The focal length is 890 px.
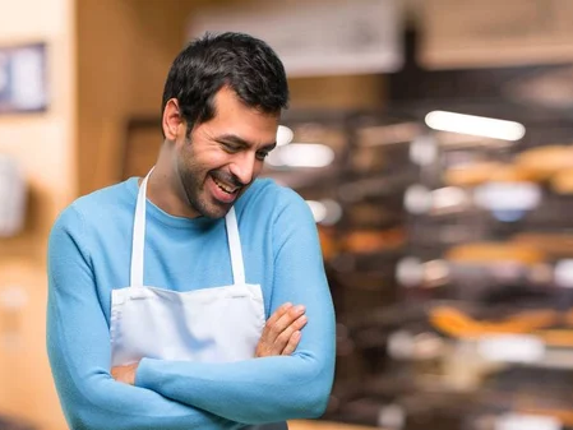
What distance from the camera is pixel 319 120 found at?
15.4 ft

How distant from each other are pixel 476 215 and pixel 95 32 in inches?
86.3

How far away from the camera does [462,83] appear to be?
6599 millimetres

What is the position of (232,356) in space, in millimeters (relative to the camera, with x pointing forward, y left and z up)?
(1525, 92, -242)

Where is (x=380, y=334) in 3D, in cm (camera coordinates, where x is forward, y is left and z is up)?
(495, -52, -66)

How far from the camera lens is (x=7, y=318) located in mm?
4554

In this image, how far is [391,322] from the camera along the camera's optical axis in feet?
16.1

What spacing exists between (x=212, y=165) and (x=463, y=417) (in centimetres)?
341

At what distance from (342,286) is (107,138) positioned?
4.97 feet

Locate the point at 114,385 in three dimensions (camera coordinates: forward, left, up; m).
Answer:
(1.45, 0.28, -0.28)

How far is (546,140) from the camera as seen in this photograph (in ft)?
15.5

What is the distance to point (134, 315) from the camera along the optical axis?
149 centimetres

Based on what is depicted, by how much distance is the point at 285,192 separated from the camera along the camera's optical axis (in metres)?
1.60

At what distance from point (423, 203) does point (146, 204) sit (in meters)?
3.29

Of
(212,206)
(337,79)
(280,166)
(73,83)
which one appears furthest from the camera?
(337,79)

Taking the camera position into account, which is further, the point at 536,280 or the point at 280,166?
the point at 280,166

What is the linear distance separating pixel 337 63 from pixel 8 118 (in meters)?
1.80

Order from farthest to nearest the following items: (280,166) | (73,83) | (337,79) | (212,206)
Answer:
(337,79)
(280,166)
(73,83)
(212,206)

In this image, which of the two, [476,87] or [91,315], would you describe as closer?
[91,315]

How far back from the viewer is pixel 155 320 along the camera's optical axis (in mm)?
1494

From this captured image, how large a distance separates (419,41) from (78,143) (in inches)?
129

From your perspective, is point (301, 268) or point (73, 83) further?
point (73, 83)

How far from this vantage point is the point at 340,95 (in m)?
6.47
